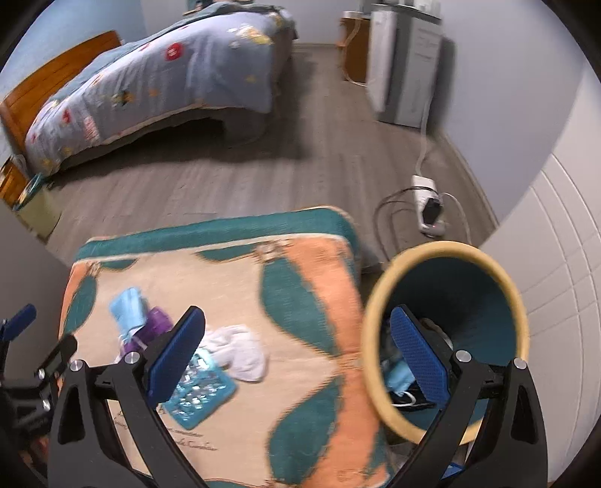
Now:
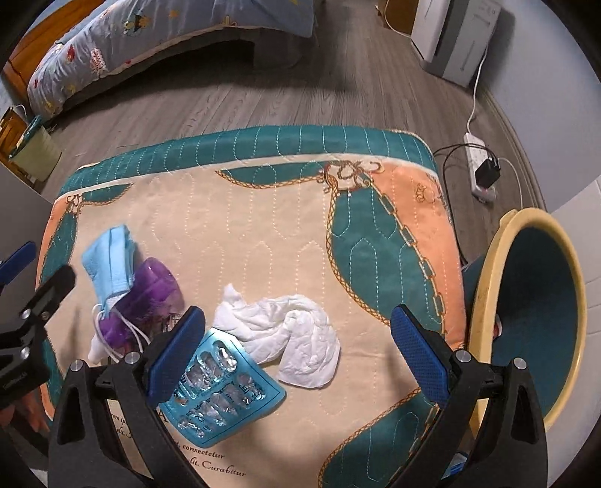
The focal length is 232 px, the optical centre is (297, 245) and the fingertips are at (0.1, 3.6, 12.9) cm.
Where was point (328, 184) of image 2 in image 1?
[258, 258]
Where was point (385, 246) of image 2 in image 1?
[293, 293]
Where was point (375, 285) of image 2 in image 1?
[287, 317]
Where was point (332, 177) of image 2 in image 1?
[259, 253]
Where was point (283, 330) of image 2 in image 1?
[232, 344]
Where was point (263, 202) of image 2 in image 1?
[220, 271]
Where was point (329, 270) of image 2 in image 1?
[260, 309]
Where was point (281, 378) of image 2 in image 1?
[232, 375]
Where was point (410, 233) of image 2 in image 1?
[311, 283]
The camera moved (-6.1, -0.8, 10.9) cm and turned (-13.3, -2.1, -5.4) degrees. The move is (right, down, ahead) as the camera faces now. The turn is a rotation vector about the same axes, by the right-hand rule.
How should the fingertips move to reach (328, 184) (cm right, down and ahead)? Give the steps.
Match in image 1: (258, 258)
Lens distortion: small
Corrected for the turn = (258, 258) rotated by (13.3, 2.1, 5.4) degrees = (268, 200)
Disparity in x = 268 - 328 = -60 px
Pixels from centre = 268 - 297 = -29 px
Depth = (focal length · move right - pixels from centre · move ahead) / disparity = (232 · (-6.1) - (-29) · 10.9) / (-60) = (-1415.2 - (-316.1)) / (-60) = -1099.1 / (-60) = 18.3 cm
Right of the camera ≈ 2.5 cm
Down from the camera ≈ -5.0 cm
From the fingertips = (right, down, depth) - fingertips = (2.5, -5.0, 18.3) - (0.1, 3.6, 12.9) = (2.4, -8.6, 5.4) cm
Between the fingers? no
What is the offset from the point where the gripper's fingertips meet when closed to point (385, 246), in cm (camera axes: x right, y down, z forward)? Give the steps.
Match in image 1: (293, 293)
Lens distortion: too large to triangulate
Estimated depth ≈ 15.9 cm
Right of the camera ≈ 6.4 cm
Down from the camera ≈ 0.1 cm
From the fingertips = (right, down, depth) - fingertips = (6.4, 0.1, 15.9) - (0.1, 3.6, 12.9) = (6.3, -3.5, 3.0) cm
Between the fingers? no
